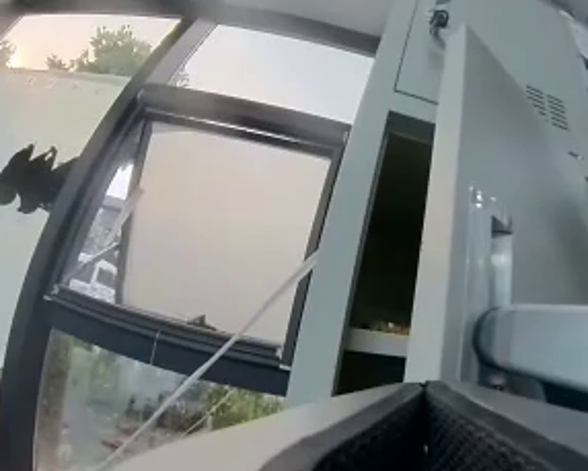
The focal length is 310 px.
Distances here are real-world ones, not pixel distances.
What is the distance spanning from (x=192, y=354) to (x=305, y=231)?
561 mm

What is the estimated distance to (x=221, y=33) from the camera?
155.1cm

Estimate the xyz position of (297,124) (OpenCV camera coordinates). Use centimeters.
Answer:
(-0.3, -41.6, 117.8)

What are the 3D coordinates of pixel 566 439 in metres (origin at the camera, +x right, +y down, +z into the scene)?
(0.058, 0.050, 0.045)

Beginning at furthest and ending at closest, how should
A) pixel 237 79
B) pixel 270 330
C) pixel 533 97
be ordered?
pixel 237 79 > pixel 270 330 > pixel 533 97

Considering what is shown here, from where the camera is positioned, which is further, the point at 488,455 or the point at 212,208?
the point at 212,208

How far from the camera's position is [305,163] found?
124.7 centimetres

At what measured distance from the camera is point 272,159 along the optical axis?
1.264m

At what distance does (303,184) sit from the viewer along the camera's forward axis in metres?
1.229

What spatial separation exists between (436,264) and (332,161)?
1.136 meters

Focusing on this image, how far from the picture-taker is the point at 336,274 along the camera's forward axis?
23.7 cm

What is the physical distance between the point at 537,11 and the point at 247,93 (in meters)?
1.196

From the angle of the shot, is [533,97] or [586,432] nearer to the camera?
[586,432]

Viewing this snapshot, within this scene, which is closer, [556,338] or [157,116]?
[556,338]

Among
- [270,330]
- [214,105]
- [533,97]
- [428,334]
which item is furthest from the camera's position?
[214,105]

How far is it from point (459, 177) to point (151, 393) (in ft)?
5.648

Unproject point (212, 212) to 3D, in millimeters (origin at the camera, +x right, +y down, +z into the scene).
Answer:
(-307, -84, 1244)

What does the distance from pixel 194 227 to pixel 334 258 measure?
1.080 meters

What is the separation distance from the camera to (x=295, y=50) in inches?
58.11

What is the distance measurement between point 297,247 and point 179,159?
0.600m

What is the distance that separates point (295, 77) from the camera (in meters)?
1.407

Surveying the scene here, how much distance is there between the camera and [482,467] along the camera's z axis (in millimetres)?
59

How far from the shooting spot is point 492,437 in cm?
5.7
